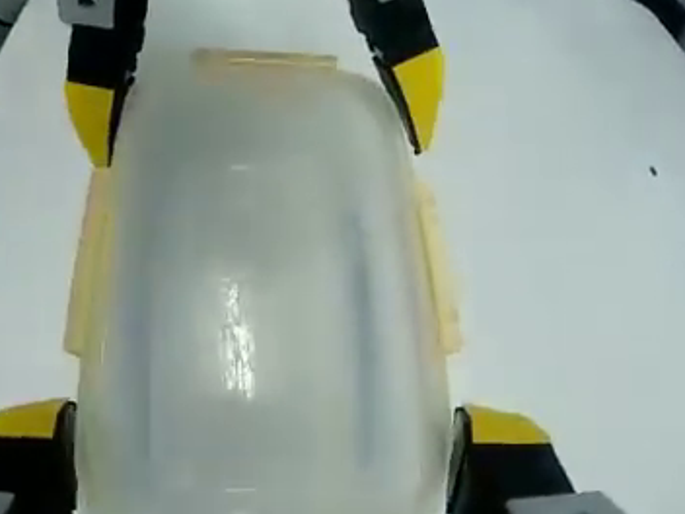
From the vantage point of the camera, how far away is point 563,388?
21.3 cm

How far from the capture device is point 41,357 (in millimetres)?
148

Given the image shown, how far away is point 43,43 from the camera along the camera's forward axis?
212 millimetres

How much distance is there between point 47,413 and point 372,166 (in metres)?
0.155

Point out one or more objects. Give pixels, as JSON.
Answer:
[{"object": "clear plastic container", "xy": [252, 298]}]

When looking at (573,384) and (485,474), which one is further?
(573,384)

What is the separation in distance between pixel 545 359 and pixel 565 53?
34.0cm

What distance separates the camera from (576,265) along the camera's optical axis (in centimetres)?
24.9

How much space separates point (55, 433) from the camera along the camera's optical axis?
0.245 feet

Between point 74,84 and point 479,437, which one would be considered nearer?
point 479,437

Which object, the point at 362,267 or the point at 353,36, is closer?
the point at 362,267

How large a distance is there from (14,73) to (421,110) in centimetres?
27.0

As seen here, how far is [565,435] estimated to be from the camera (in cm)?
20.2

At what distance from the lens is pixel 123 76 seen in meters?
0.124

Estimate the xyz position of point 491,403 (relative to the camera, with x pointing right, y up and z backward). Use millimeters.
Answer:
(81, -78, -198)

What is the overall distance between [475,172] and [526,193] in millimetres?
42

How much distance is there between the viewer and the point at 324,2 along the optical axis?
0.292 metres

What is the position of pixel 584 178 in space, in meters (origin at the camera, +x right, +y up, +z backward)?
(0.199, 0.055, -0.287)
